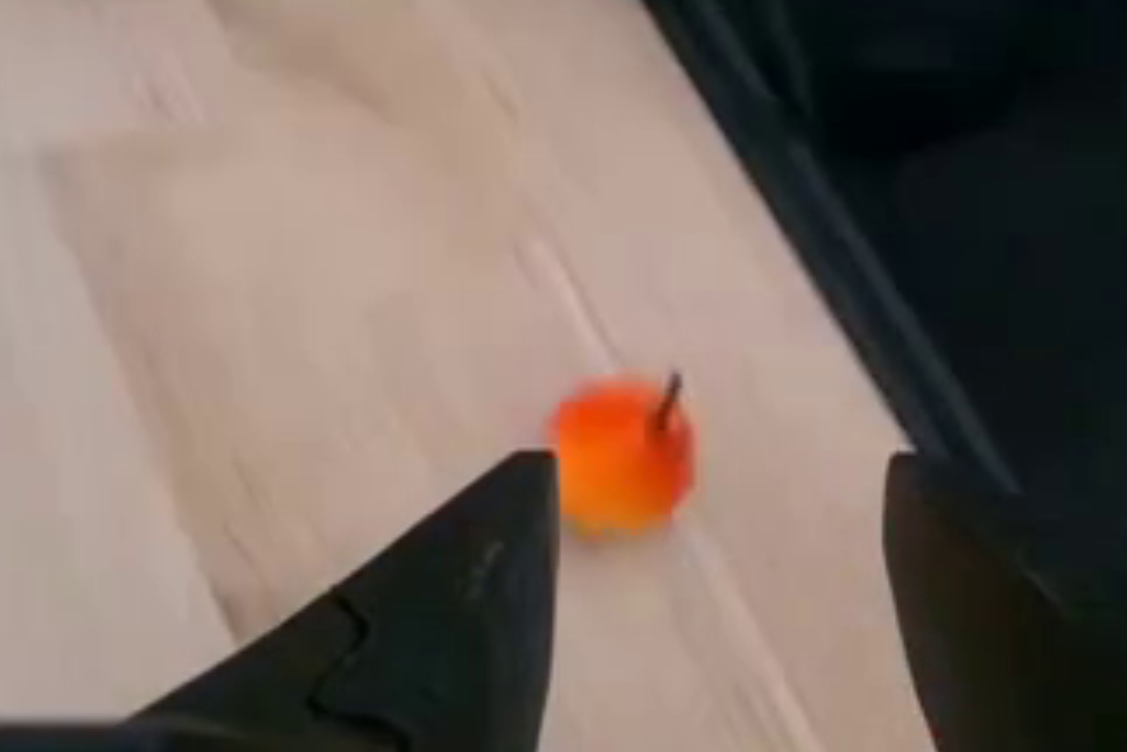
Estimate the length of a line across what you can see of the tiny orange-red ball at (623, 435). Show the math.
Real span: about 3.2 cm
Endpoints: (623, 376), (623, 533)
Span in the image = 533 - 376 = 157 px
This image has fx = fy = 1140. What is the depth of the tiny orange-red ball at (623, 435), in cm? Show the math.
Distance = focal length * real span / span in the image = 1140 * 3.2 / 157 = 23.2 cm
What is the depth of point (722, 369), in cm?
25.3
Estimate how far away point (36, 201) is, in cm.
22.1
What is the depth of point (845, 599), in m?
0.238
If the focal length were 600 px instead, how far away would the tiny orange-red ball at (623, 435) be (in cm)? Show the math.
Distance = focal length * real span / span in the image = 600 * 3.2 / 157 = 12.2 cm
